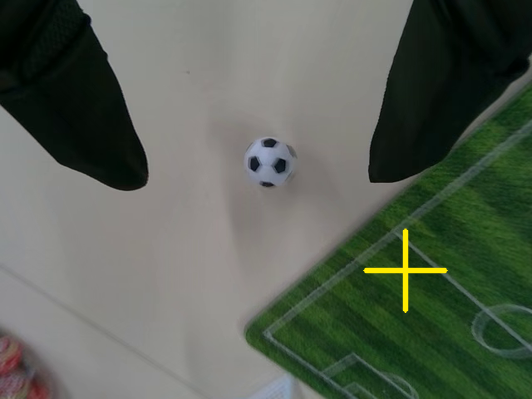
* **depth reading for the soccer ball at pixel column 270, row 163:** 13.5 cm
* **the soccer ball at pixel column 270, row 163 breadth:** 2.1 cm
